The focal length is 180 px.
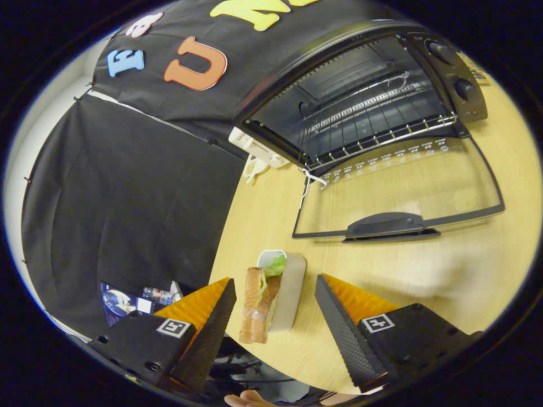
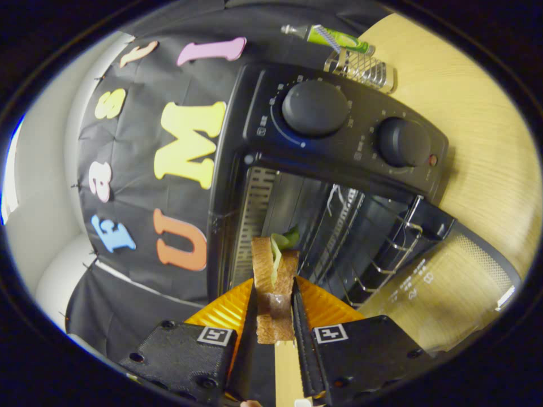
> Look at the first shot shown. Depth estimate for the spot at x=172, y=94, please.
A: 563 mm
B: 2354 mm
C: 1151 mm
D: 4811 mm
A: 563 mm
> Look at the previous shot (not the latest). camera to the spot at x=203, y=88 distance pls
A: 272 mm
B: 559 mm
B: 559 mm
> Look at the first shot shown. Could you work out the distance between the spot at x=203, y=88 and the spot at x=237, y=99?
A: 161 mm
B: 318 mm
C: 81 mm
A: 161 mm
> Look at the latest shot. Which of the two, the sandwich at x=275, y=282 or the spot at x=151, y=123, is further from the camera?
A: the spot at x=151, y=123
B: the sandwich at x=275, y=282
A: the spot at x=151, y=123
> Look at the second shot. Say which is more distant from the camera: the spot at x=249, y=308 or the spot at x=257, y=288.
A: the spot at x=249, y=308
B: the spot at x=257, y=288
B: the spot at x=257, y=288
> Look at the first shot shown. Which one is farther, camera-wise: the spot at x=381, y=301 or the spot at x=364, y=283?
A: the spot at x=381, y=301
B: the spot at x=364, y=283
B: the spot at x=364, y=283
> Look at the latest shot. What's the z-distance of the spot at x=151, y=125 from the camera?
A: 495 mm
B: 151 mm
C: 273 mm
A: 495 mm
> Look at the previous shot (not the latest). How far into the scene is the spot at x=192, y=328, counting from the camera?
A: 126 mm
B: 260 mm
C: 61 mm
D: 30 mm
C: 61 mm
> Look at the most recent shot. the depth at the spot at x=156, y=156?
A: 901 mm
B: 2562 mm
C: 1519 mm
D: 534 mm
D: 534 mm
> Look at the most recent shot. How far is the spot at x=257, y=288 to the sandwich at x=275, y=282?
14 mm.
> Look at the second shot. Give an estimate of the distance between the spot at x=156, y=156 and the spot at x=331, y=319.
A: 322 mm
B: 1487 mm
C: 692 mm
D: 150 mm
C: 692 mm
